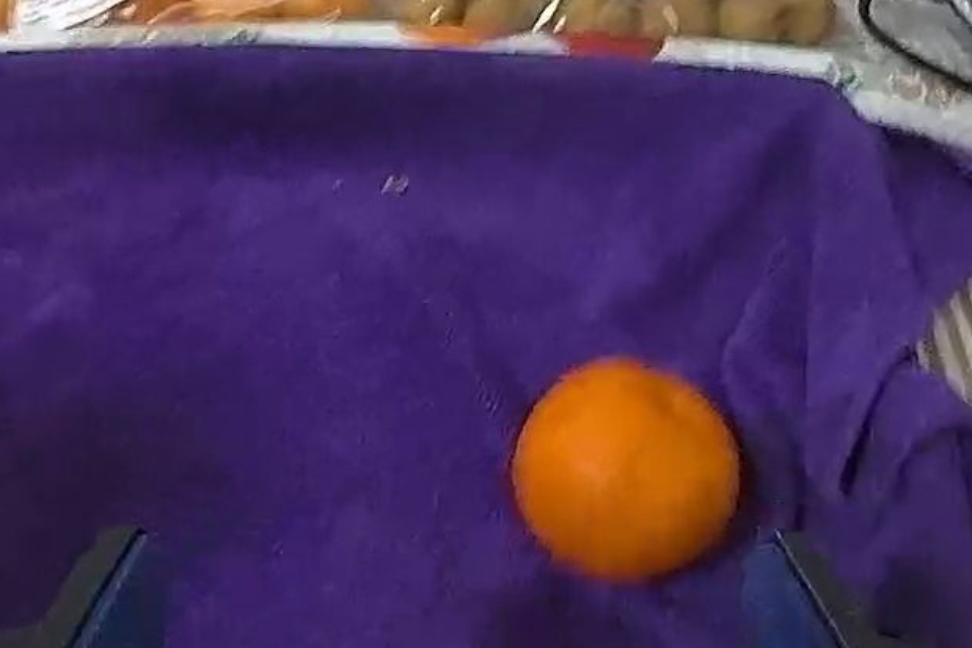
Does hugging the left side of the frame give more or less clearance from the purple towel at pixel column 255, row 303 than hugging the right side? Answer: less
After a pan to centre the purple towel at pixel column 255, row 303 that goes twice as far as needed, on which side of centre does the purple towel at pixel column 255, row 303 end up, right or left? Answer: right
